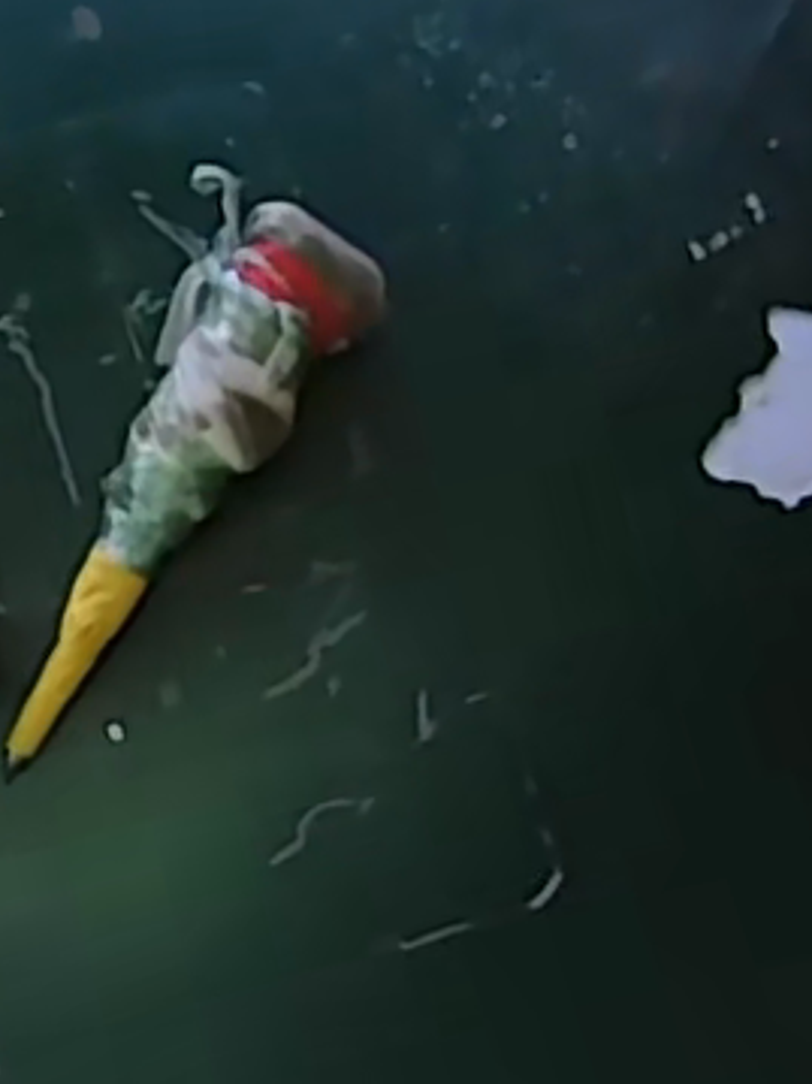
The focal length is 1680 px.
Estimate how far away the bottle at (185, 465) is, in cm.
42.1
